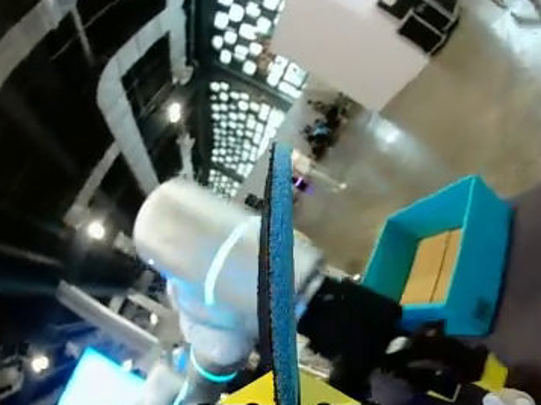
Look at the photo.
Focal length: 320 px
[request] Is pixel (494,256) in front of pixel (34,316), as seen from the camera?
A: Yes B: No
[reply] A
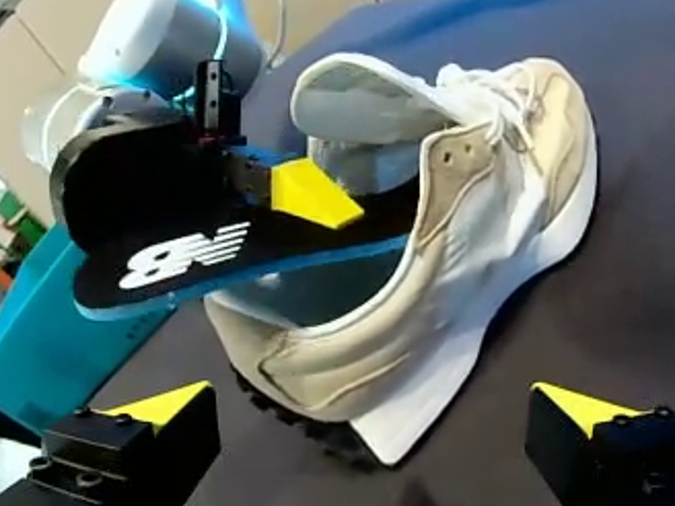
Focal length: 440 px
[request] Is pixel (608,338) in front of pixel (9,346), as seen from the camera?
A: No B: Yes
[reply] B
